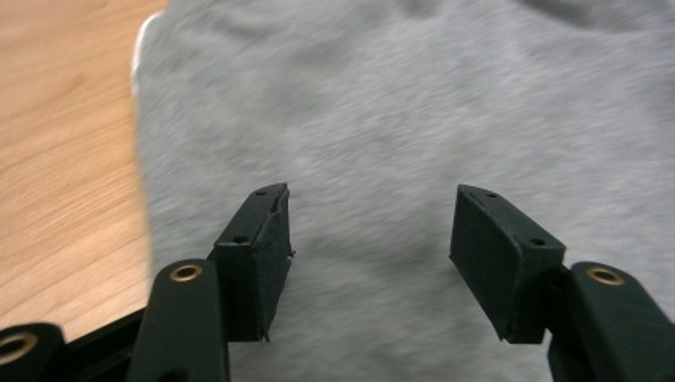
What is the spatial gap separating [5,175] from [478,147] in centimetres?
20.2

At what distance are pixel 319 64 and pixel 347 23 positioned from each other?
0.029m

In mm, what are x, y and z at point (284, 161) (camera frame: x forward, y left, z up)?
(145, 22, 12)

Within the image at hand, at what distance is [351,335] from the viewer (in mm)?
110

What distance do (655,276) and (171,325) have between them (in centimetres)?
15.9

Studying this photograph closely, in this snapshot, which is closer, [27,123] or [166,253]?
[166,253]

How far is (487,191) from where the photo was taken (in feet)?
0.309

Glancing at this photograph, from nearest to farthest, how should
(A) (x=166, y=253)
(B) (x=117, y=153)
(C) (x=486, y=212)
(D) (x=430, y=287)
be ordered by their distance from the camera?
(C) (x=486, y=212) → (D) (x=430, y=287) → (A) (x=166, y=253) → (B) (x=117, y=153)

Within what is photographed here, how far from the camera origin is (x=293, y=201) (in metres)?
0.135

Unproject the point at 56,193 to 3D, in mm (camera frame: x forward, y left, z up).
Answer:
(140, 115, -1)

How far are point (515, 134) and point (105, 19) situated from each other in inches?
9.15

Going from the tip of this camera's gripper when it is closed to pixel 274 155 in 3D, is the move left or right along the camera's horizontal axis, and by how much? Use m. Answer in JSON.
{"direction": "left", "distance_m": 0.036}

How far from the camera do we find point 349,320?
0.112 m

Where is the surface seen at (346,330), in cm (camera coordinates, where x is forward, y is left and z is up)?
(11.1, -0.3, -4.5)

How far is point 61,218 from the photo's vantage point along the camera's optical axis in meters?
0.134

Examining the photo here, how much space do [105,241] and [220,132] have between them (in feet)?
0.202

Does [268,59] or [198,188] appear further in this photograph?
[268,59]

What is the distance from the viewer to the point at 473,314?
0.317 ft

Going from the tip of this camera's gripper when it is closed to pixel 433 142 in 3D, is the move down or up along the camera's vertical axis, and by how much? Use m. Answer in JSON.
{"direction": "up", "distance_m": 0.029}

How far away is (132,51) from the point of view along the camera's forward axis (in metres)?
0.186

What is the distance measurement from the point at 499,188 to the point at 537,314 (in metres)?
0.081

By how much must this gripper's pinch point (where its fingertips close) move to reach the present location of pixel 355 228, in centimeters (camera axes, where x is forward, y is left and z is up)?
(1.6, 0.3, -0.6)

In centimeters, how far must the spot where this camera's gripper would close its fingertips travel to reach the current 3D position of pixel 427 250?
2.5

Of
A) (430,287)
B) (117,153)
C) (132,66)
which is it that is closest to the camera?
(430,287)

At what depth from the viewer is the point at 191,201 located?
0.455ft

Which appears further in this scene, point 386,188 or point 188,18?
point 188,18

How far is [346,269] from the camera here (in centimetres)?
12.1
